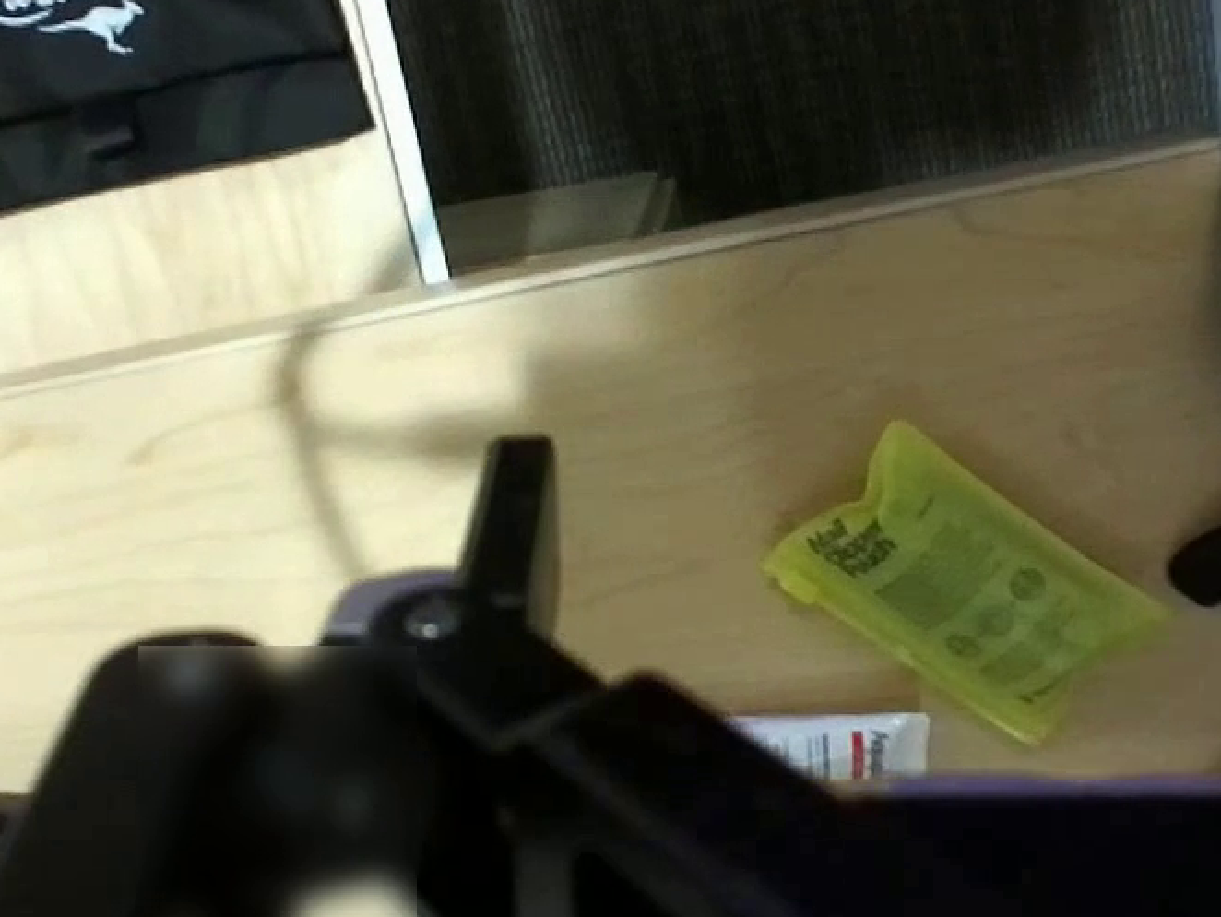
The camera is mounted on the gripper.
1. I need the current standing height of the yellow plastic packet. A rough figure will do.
Its top is 21 mm up.
